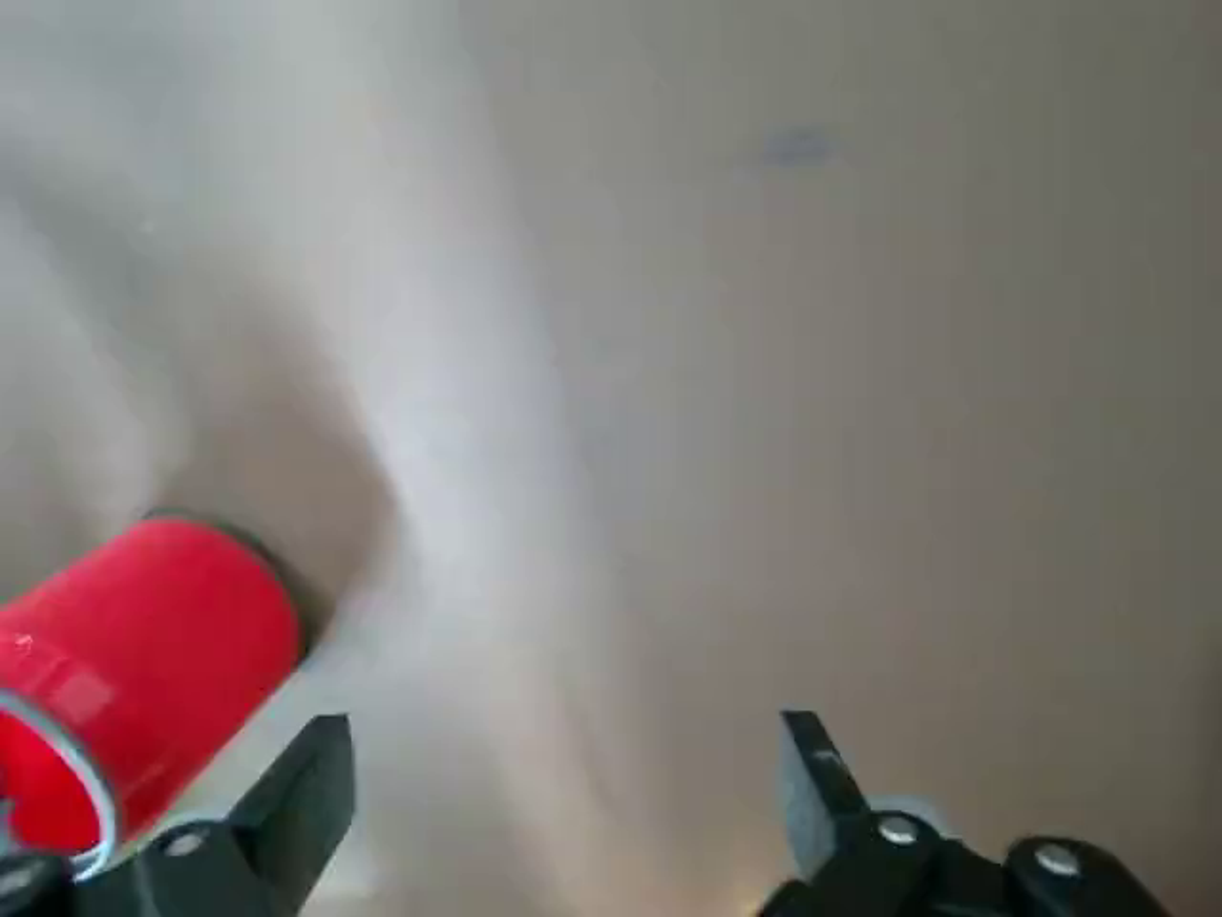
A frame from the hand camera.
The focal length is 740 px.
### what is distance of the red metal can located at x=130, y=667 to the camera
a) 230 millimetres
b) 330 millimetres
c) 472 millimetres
c) 472 millimetres

